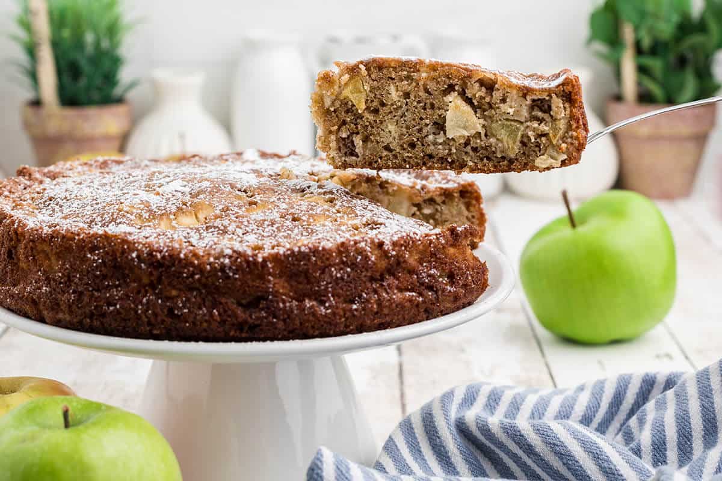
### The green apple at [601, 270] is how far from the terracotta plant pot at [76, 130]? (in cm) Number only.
49.3

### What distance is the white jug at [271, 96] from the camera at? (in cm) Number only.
110.9

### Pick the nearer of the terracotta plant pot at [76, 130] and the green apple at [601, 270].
green apple

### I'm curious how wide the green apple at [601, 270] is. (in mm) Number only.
80

